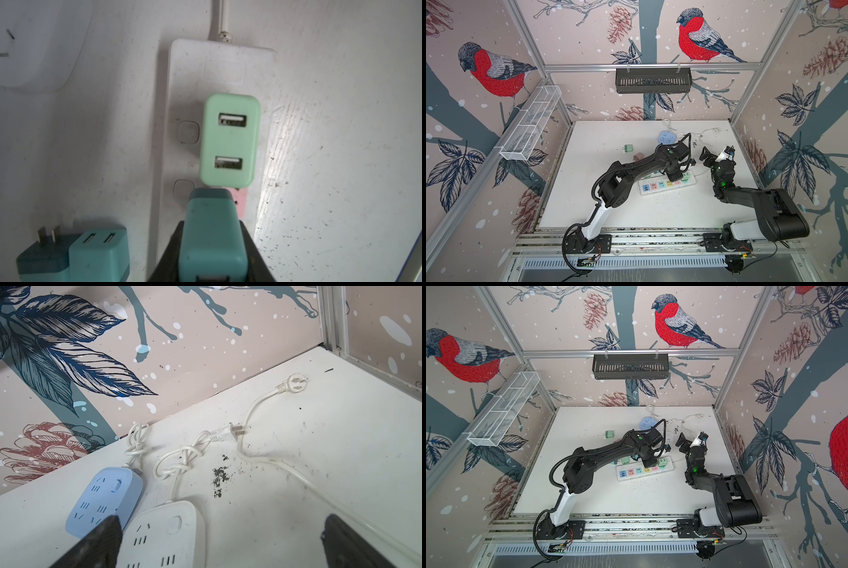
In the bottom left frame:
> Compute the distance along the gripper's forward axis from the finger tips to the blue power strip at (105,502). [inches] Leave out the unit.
5.8
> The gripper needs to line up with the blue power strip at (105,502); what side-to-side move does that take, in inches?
left by 6.6
